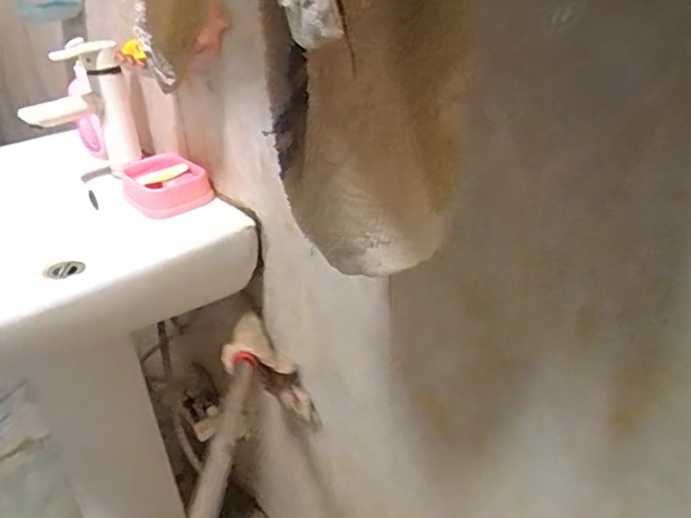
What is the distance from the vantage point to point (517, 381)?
493 mm

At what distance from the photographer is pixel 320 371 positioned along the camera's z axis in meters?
0.781

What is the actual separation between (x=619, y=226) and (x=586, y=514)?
0.916 ft

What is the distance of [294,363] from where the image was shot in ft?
2.690

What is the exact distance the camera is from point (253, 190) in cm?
71.7

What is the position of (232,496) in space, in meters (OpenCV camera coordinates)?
(-0.249, 0.522, 1.260)

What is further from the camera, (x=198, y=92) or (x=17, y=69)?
(x=17, y=69)

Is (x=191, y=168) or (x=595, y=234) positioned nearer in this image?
(x=595, y=234)

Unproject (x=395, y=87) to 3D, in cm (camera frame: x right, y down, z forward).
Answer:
(2.6, -8.9, 29.8)

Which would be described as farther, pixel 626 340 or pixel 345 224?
pixel 626 340

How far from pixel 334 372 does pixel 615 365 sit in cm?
41.3

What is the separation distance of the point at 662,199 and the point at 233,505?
3.811ft

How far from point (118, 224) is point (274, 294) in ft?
1.067

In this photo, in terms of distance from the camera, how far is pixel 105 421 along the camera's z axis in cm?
110.0

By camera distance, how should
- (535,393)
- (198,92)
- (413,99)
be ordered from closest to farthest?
(413,99) → (535,393) → (198,92)

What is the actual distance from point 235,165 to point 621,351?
501 mm

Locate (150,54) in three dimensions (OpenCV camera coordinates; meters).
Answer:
(-0.078, -0.082, 0.229)

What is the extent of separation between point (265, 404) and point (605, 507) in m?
0.597

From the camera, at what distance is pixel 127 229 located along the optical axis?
93.1 centimetres

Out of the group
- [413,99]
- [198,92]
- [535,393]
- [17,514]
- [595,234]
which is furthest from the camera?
[17,514]

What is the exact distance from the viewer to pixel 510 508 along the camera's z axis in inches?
23.08

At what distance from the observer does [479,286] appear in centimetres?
47.3

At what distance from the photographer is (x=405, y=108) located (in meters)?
0.305
